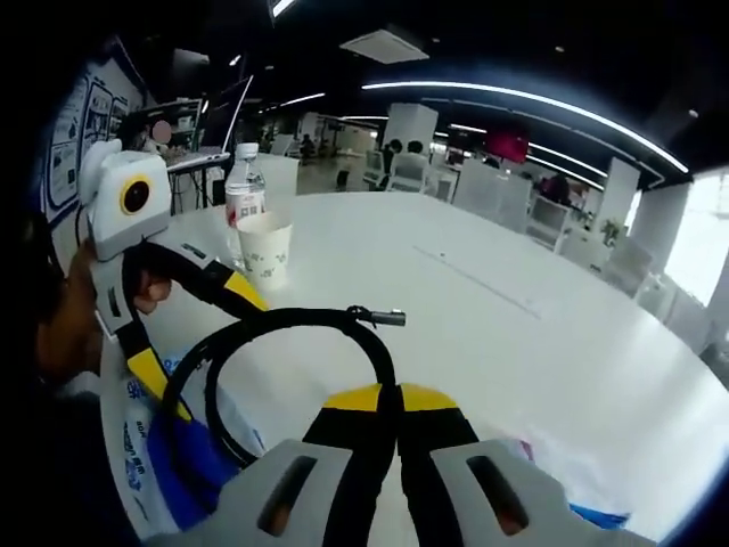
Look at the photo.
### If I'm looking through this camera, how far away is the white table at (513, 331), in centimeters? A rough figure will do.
About 31 cm.

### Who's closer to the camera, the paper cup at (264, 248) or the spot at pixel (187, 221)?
The paper cup at (264, 248) is in front.

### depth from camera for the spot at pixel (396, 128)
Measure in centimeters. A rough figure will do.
416 cm.

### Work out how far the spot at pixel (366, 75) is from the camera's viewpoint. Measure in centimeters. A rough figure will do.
Estimated at 345 cm.

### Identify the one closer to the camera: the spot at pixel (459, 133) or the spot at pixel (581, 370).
That's the spot at pixel (581, 370).

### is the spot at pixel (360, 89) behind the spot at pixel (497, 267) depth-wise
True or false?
true

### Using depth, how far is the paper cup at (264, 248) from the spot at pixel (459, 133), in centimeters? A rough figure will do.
Straight line: 386 cm.

